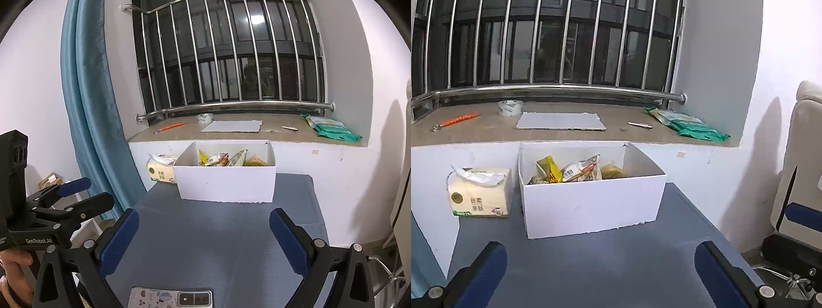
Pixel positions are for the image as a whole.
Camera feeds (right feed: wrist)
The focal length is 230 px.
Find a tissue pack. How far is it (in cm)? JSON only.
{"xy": [480, 193], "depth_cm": 41.3}
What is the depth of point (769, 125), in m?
0.742
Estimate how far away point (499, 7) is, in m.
0.690
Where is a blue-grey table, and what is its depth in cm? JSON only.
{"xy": [592, 291], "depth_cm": 32.8}
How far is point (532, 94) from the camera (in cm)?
101.4
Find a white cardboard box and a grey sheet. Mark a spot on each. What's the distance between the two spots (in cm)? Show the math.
White cardboard box: pixel (592, 204), depth ~ 42.0 cm
Grey sheet: pixel (562, 122), depth ~ 70.4 cm
Difference in the image plane ~ 24.7 cm
Depth difference = 70.4 - 42.0 = 28.4 cm
Straight-line distance = sqrt(difference in the image plane**2 + depth difference**2) = sqrt(24.7**2 + 28.4**2) = 37.6 cm
